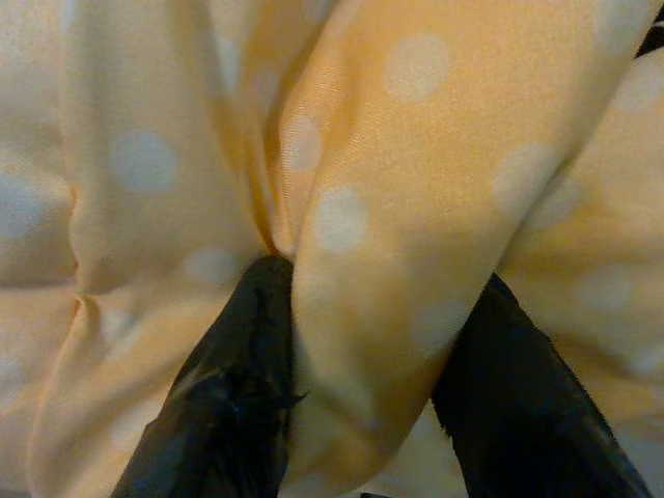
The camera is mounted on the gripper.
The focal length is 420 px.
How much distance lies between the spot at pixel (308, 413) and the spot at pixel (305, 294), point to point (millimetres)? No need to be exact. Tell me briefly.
22mm

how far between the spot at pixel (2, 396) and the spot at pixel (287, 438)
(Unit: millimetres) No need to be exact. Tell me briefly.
Close to 72mm.

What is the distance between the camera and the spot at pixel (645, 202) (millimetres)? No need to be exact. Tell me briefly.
About 82mm.

